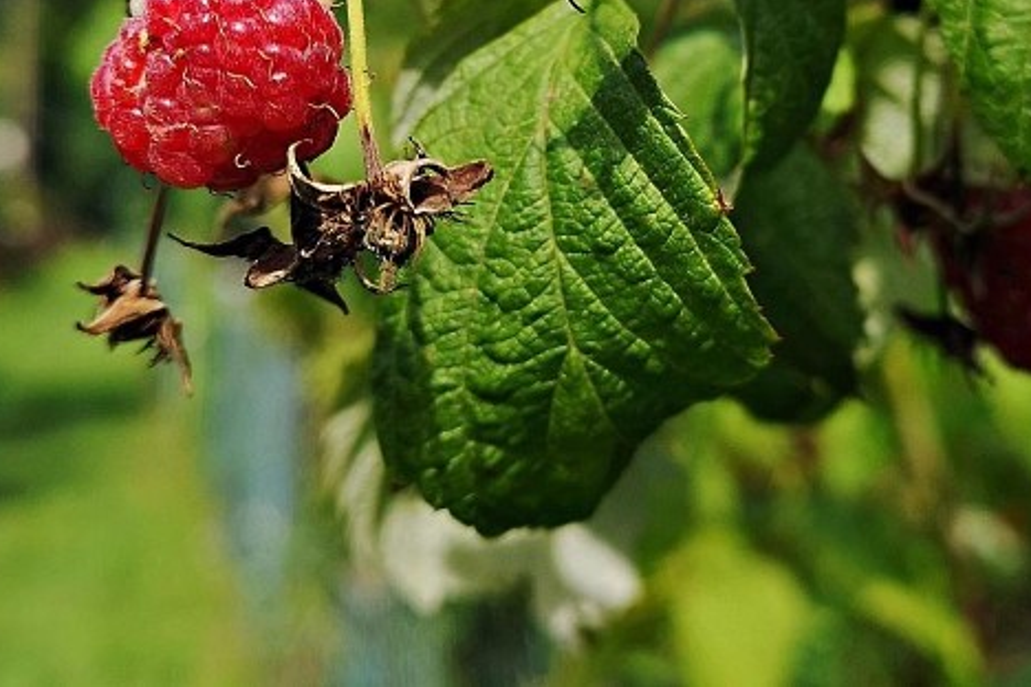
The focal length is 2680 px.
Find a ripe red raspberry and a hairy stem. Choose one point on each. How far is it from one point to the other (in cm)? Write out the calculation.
Ripe red raspberry: at (223, 73), depth ~ 18.7 cm
Hairy stem: at (357, 40), depth ~ 19.1 cm
Difference across the image ~ 0.9 cm
Depth difference = 19.1 - 18.7 = 0.4 cm
Total distance = sqrt(difference across the image**2 + depth difference**2) = sqrt(0.9**2 + 0.4**2) = 1.0 cm
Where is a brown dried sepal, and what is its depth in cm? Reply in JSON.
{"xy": [353, 225], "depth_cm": 18.3}
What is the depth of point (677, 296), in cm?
19.2
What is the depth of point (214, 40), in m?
0.187
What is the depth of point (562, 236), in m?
0.193
